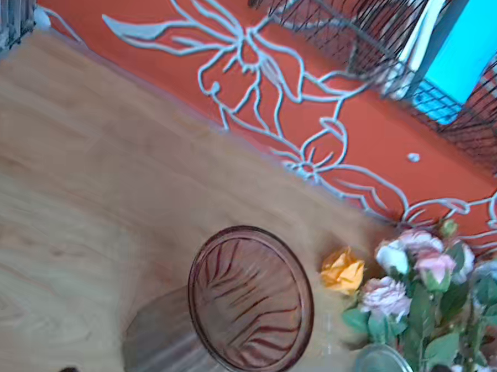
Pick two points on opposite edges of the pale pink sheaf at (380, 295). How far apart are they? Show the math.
True size ≈ 6.8 cm
Endpoints: (361, 292), (410, 302)
Size in pixels = √((410 - 361)² + (302 - 292)²) = 50 px
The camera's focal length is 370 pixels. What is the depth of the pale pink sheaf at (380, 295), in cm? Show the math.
Depth = focal length × true size / size in pixels = 370 × 6.8 / 50 = 50.3 cm
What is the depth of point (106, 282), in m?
0.419
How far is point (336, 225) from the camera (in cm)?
63.6
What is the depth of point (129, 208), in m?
0.474
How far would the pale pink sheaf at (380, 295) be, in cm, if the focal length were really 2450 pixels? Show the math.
Depth = focal length × true size / size in pixels = 2450 × 6.8 / 50 = 333.2 cm
